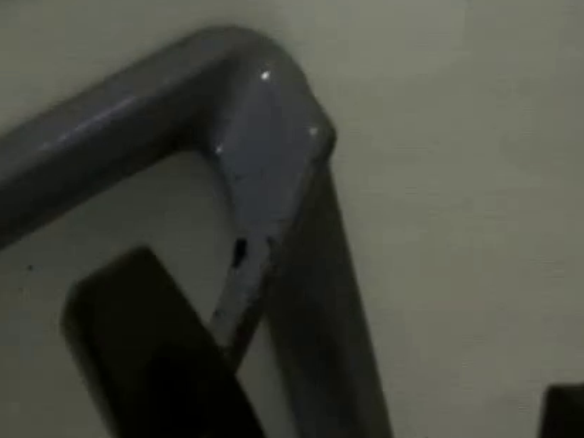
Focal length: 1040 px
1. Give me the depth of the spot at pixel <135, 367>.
I'd estimate 6.5in.
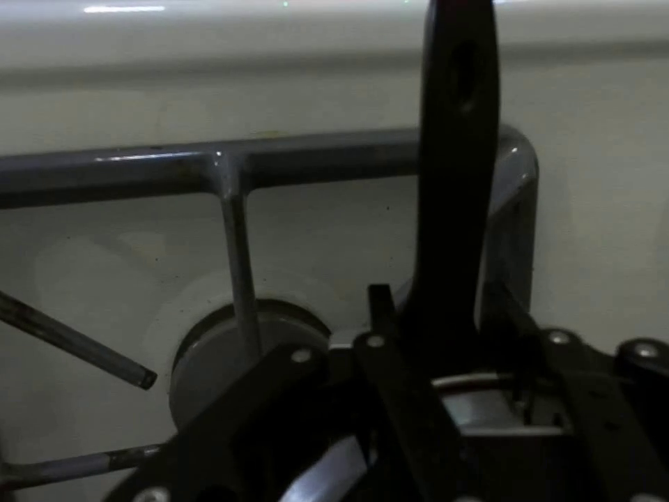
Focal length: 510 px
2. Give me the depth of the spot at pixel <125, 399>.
I'd estimate 9.7in.
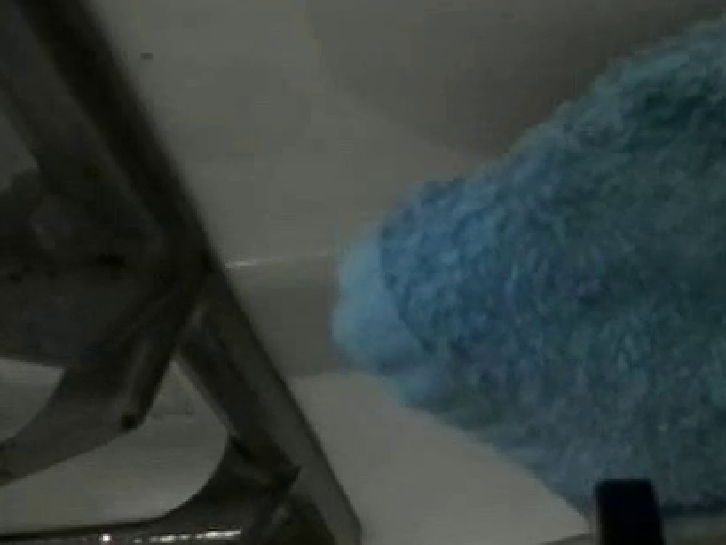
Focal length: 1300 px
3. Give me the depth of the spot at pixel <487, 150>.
I'd estimate 8.9in.
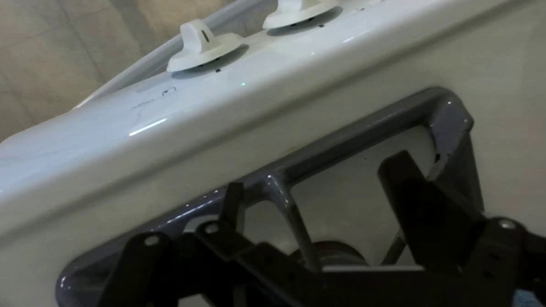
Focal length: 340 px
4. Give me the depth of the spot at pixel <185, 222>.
I'd estimate 7.5in.
